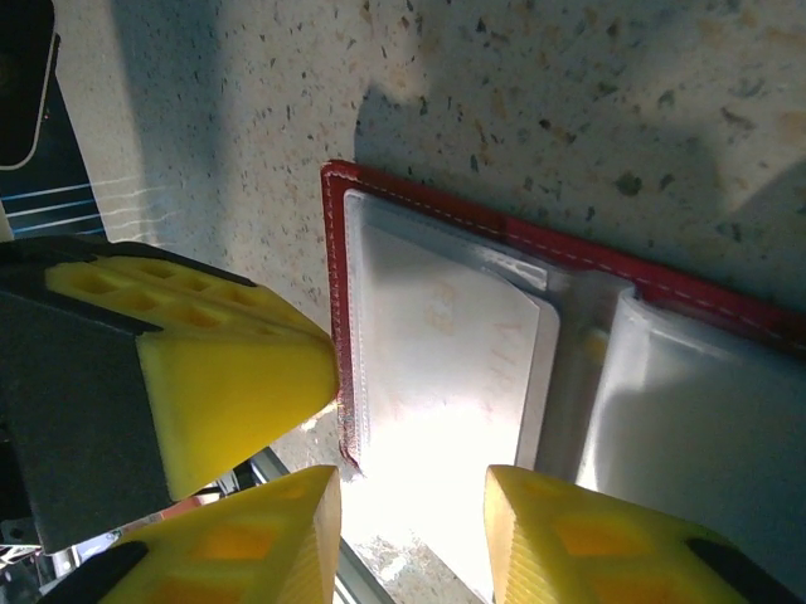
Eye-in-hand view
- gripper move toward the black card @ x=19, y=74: 3.6 in to the left, 2.8 in up, 2.3 in forward
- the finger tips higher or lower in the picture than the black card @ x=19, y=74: lower
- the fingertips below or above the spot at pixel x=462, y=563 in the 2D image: above
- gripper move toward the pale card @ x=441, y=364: 0.3 in to the right, 0.5 in up, 0.9 in forward
